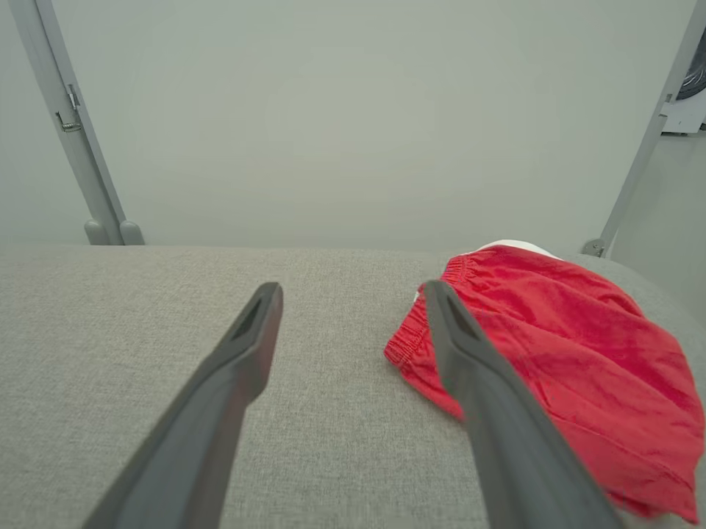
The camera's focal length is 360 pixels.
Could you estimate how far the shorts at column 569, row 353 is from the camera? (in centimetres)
21.5 cm
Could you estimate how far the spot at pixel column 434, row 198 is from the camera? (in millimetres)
632 mm
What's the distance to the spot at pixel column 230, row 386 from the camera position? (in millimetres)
75 mm
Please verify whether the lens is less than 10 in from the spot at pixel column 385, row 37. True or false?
false
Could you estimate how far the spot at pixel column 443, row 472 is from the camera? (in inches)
7.8 in
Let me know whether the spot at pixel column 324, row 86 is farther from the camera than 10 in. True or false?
true
